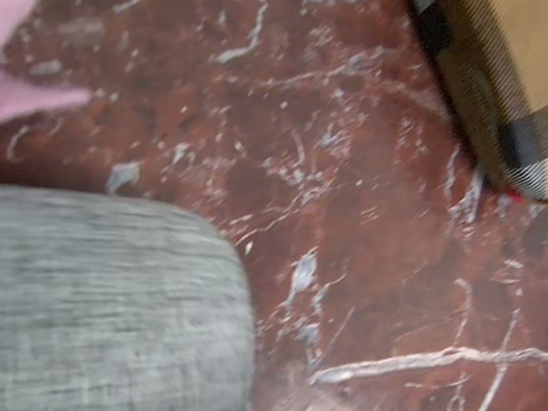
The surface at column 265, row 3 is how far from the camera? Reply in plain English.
Estimated at 17.0 cm.
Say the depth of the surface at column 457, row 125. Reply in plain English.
The depth is 20.2 cm.
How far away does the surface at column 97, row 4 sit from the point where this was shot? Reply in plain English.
It's roughly 14.2 cm from the lens.
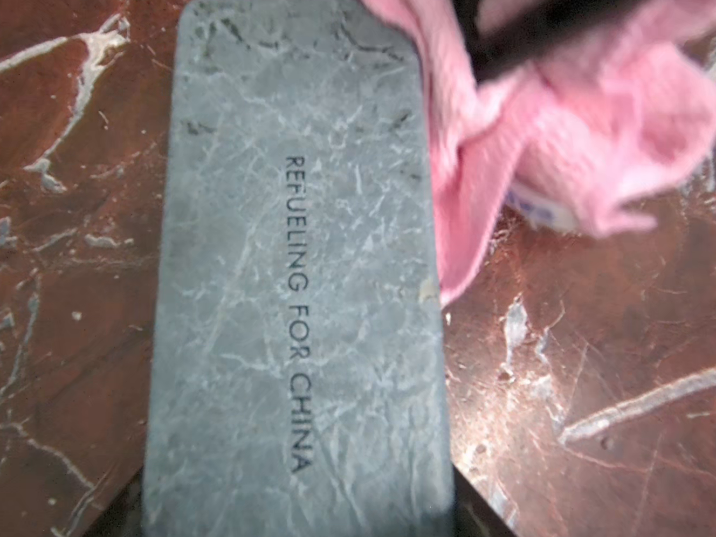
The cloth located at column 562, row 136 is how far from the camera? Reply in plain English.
Estimated at 9.8 cm.
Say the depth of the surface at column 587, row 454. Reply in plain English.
The depth is 12.3 cm.
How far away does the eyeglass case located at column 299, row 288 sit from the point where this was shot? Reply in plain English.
It's roughly 8.1 cm from the lens.
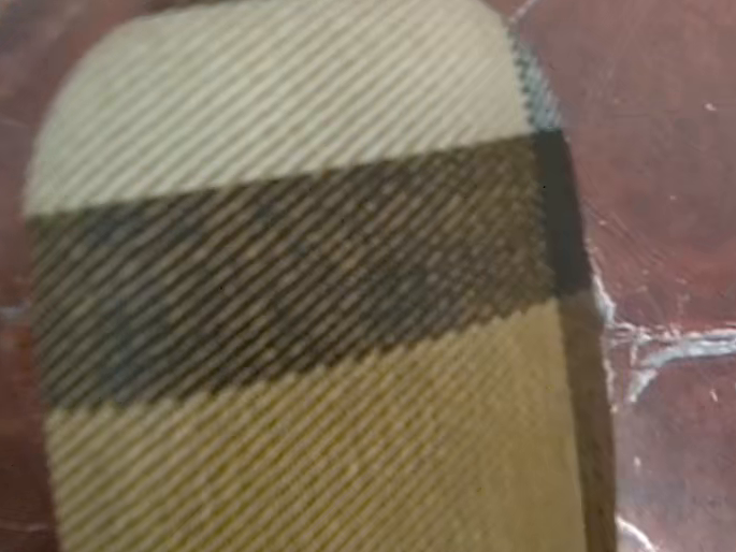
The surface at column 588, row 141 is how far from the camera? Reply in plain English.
Estimated at 11.3 cm.
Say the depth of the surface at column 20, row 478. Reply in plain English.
The depth is 10.3 cm.
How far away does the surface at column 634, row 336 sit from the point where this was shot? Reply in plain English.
It's roughly 12.4 cm from the lens.
